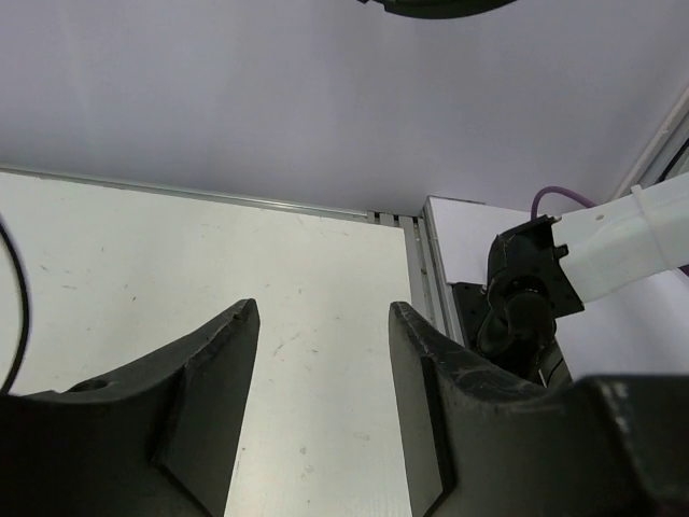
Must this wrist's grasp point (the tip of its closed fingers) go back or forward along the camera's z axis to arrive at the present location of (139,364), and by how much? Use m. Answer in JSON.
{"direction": "back", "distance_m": 0.060}

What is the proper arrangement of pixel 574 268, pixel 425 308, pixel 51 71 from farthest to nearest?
pixel 51 71 → pixel 425 308 → pixel 574 268

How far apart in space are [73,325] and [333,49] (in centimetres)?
42.7

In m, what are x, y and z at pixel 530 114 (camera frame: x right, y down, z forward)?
(0.265, -0.202, 0.573)

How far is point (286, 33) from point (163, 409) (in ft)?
1.758

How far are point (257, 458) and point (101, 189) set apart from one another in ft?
1.428

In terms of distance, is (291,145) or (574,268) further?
(291,145)

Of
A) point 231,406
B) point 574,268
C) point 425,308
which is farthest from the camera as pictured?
point 425,308

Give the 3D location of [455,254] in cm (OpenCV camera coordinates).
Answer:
(16.1, -1.0, 56.9)

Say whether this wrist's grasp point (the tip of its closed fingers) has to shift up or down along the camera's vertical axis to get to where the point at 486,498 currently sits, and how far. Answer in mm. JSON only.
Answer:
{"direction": "down", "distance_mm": 16}

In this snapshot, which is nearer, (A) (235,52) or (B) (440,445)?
(B) (440,445)

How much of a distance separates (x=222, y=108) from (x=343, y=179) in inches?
7.72

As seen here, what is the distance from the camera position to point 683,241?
298mm

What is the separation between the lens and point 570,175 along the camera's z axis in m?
0.632

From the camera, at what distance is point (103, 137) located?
600 millimetres

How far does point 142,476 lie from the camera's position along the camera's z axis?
67 millimetres

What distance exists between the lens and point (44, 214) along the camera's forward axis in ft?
1.696

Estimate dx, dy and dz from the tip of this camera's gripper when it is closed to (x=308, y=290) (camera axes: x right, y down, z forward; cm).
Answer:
(-2.7, 1.5, 33.5)

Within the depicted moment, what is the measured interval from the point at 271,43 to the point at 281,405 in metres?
0.423

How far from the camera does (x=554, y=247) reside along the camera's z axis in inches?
13.60

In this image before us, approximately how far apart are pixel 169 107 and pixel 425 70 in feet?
1.128

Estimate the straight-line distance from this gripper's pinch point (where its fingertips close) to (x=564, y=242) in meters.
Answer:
0.269

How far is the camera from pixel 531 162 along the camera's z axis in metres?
0.622

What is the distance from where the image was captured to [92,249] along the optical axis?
1.590ft

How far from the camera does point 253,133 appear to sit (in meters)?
0.588

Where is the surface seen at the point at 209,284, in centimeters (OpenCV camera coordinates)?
(-14.1, 2.5, 46.9)

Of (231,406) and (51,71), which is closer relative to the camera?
(231,406)
